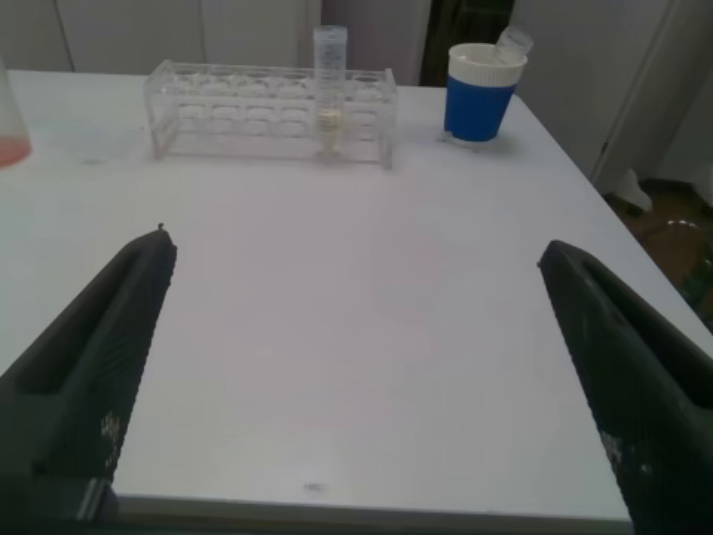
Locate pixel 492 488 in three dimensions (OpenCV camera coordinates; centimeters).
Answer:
(6.6, 10.8, 23.9)

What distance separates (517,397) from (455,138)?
13.30 inches

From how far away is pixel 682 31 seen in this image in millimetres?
1438

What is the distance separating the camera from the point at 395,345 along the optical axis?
306 mm

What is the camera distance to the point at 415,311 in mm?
332

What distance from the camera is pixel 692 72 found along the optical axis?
1615 millimetres

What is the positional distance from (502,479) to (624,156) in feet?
5.67

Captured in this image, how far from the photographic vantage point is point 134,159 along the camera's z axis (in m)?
0.47

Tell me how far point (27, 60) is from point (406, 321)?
1.49 meters

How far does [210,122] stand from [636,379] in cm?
48.3

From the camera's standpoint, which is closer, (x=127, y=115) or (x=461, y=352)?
(x=461, y=352)

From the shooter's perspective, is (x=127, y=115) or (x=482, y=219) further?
(x=127, y=115)

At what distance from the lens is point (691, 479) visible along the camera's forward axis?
0.07 metres

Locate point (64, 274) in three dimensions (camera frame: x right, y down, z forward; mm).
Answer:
(-210, 5, 330)

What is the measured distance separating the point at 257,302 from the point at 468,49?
14.45 inches

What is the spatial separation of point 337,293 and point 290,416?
0.345 ft

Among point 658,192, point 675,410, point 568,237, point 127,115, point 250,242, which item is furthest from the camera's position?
point 658,192

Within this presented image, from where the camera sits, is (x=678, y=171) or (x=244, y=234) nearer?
(x=244, y=234)

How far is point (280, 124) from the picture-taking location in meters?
0.49

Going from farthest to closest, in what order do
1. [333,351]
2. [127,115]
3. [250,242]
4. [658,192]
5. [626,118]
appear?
[658,192] > [626,118] > [127,115] > [250,242] > [333,351]

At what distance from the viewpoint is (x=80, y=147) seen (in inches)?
18.76

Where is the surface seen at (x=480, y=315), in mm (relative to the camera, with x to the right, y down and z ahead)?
(84, 33, 335)

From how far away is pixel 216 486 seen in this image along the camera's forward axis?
0.737ft
